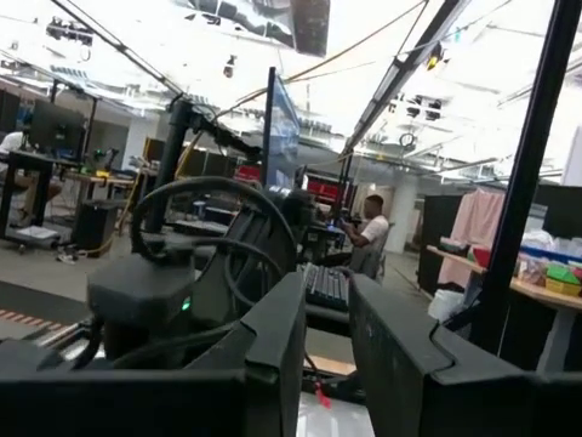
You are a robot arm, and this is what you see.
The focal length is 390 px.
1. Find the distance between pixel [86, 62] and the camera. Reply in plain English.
Pixel [86, 62] sits about 547 cm away.
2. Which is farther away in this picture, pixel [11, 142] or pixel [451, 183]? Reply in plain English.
Pixel [451, 183], I'd say.
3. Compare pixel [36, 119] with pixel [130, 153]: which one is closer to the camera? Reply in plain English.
Pixel [36, 119] is the nearer one.
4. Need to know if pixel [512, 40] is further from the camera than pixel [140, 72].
No
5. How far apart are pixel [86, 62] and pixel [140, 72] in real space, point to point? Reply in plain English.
Somewhere around 74 cm.
